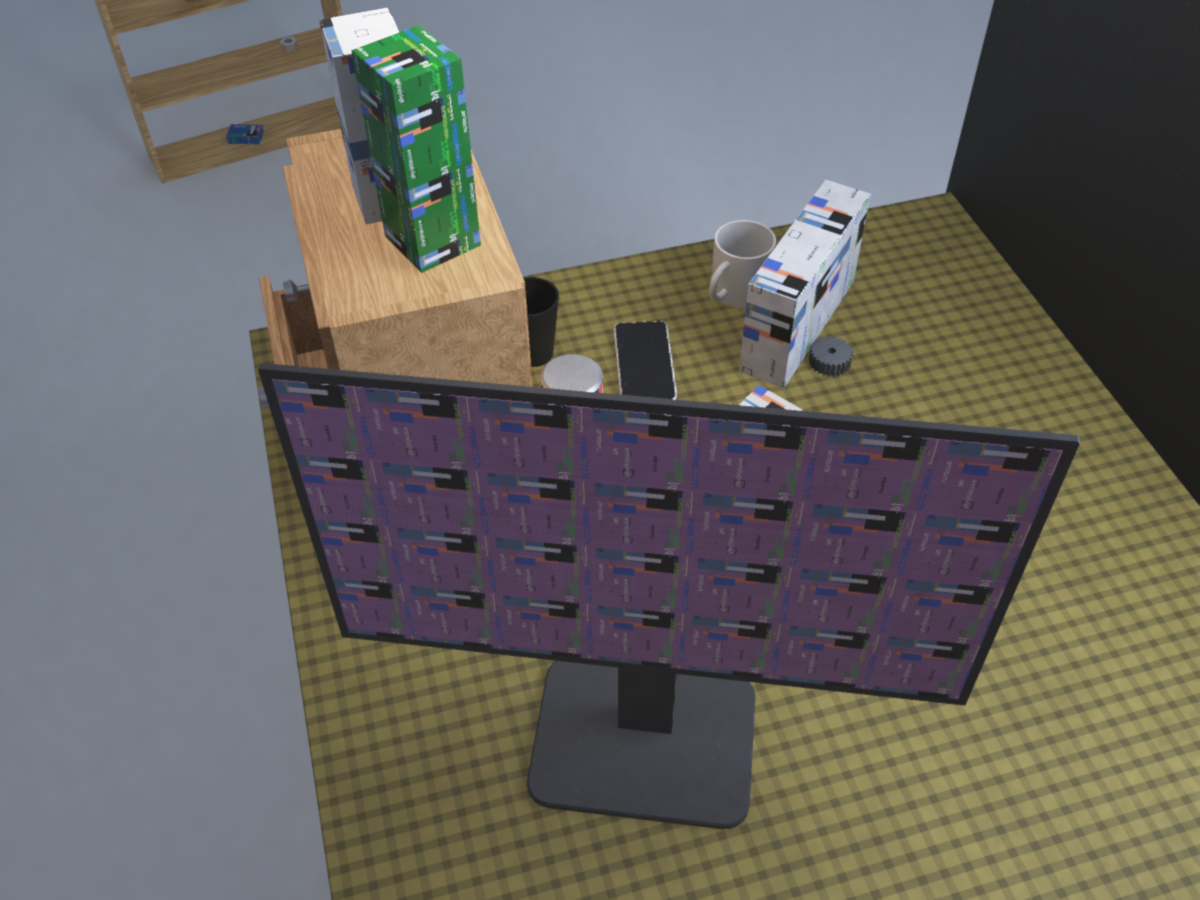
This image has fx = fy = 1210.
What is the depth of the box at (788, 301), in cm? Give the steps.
True size ≈ 28.2 cm
Endpoints: (742, 372), (860, 191)
Size in the image = √((860 − 742)² + (372 − 191)²) = 216 px
Distance = focal length × true size ÷ size in the image = 1210 × 28.2 ÷ 216 = 158.0 cm
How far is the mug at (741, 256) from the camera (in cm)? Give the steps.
True size ≈ 12.0 cm
Endpoints: (729, 305), (750, 221)
Size in the image = √((750 − 729)² + (305 − 221)²) = 87 px
Distance = focal length × true size ÷ size in the image = 1210 × 12.0 ÷ 87 = 166.9 cm
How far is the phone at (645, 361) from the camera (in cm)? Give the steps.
True size ≈ 7.2 cm
Endpoints: (617, 364), (671, 359)
Size in the image = √((671 − 617)² + (364 − 359)²) = 54 px
Distance = focal length × true size ÷ size in the image = 1210 × 7.2 ÷ 54 = 161.3 cm
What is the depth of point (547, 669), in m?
1.288
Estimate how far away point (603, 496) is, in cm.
93.4
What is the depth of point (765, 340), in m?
1.514
